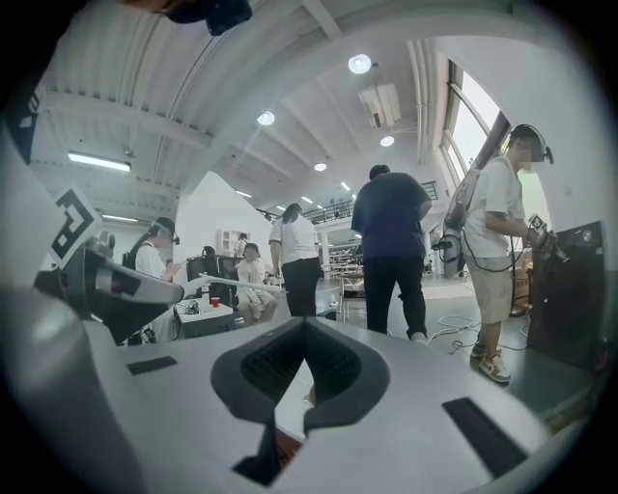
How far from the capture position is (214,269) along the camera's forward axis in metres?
1.924

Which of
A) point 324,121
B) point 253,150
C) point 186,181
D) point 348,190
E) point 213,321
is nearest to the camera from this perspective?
point 213,321

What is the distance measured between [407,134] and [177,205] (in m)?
7.203

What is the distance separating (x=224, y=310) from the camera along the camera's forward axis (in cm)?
108.7

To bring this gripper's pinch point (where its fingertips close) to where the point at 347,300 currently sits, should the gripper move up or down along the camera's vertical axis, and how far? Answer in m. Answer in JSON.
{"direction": "down", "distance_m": 0.582}

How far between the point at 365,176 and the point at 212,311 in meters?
6.521

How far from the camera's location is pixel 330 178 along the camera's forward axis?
6.236m

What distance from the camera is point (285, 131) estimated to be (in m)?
4.309

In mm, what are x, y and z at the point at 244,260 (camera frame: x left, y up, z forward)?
(800, -201, 1755)

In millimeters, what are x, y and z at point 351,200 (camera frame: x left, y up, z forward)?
(-1858, 1955, 6057)

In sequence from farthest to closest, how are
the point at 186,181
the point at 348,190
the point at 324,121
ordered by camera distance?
the point at 348,190, the point at 324,121, the point at 186,181

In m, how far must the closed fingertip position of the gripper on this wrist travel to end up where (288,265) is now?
1.260

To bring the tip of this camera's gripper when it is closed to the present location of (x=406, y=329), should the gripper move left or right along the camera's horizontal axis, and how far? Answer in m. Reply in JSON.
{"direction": "right", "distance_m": 1.094}

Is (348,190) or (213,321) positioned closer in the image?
(213,321)

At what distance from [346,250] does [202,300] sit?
18.160 ft

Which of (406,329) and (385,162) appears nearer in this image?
(406,329)

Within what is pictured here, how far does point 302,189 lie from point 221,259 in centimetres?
591.4

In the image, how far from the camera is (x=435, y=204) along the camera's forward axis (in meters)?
4.003

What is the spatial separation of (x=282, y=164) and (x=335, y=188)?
8.447 ft

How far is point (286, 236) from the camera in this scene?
135.1 cm

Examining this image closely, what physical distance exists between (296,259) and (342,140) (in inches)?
219.57

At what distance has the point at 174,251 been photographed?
7.671ft

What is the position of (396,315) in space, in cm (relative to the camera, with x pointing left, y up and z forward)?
(-124.4, -98.8, 176.4)

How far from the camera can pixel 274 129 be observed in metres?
4.155

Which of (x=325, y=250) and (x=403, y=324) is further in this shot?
(x=325, y=250)

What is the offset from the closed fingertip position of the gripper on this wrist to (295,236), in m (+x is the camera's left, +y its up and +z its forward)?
(0.106, 0.130, 1.240)

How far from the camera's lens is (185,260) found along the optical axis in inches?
99.09
